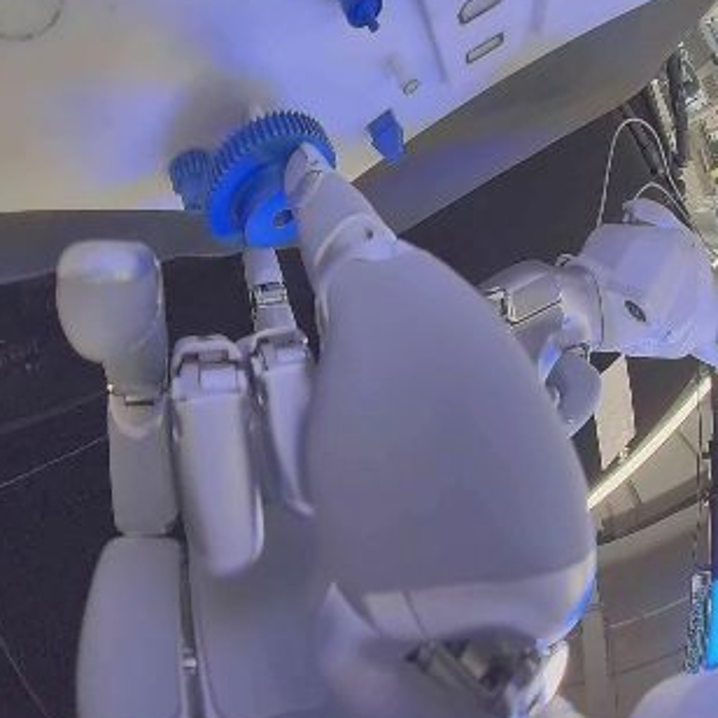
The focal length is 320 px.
Q: what depth is the surface at (227, 78) at
A: roughly 3.8 inches
Q: I need to know: is the surface at (579, 64) over 5 inches from the camera? Answer yes or no.
A: yes
Q: Say which is nearer to the lens: the surface at (632, 362) or the surface at (590, 150).
A: the surface at (590, 150)
Q: For this image, determine the depth of the surface at (418, 115).
A: roughly 8.0 inches
Q: camera to the surface at (99, 434) distance pls
A: roughly 19.9 inches
Q: What distance separates the surface at (99, 434) from the surface at (590, 150)?
A: roughly 46.1 inches
Q: From where this photo was taken, how far away is the surface at (390, 36)?
A: roughly 4.5 inches
